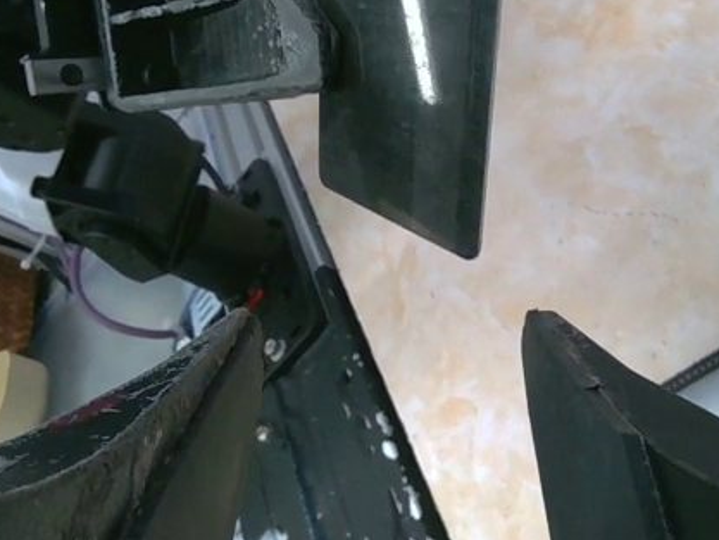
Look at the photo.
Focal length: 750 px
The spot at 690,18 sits 0.327 metres from the camera.
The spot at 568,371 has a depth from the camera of 0.109 metres.
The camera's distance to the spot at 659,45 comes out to 0.336 metres.
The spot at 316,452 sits 0.411 metres from the camera.
